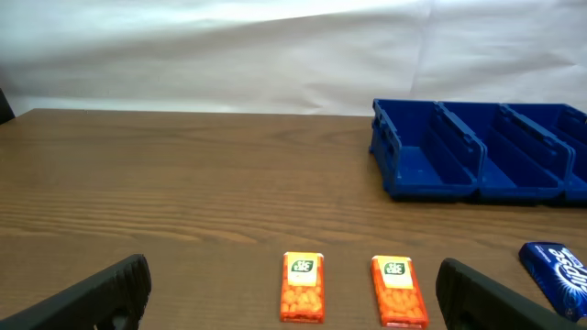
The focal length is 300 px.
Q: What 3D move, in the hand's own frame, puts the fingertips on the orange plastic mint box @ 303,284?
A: right: 0.6 cm, down: 13.8 cm and forward: 11.9 cm
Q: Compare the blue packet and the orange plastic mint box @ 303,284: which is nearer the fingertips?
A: the orange plastic mint box
